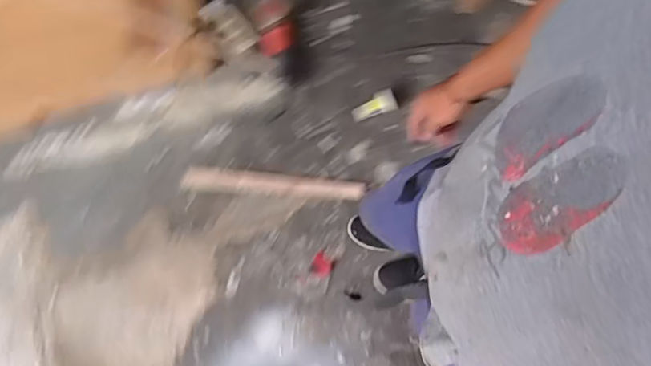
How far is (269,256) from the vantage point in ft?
4.641

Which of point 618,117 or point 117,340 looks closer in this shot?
point 618,117

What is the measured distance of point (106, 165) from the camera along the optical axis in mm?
1499

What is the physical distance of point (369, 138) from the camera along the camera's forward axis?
4.934 ft

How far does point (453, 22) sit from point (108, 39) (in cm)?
107.9

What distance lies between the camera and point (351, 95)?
60.42 inches

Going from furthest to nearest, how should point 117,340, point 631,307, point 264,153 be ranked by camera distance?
point 264,153, point 117,340, point 631,307

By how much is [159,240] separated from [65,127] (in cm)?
46.1

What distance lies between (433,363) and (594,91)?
1.298 feet

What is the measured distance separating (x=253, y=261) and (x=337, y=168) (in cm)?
36.0

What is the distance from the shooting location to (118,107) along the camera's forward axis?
1.510 meters

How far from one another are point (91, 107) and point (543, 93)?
1.482 metres

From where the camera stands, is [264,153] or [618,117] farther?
[264,153]

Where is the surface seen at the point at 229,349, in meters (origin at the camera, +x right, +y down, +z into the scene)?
(-0.252, 0.437, 1.336)

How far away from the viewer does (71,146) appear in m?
1.491

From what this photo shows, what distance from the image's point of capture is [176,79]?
5.234 feet

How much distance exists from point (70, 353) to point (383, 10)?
134.8 cm

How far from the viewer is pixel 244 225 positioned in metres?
1.436

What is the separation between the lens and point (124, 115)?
59.53 inches

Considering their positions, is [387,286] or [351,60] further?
[351,60]

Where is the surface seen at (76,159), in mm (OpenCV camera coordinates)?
(-728, -69, 1487)

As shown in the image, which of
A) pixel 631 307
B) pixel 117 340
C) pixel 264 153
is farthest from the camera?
pixel 264 153

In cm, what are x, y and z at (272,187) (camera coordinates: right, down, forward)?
(-15.3, 1.3, 145.5)
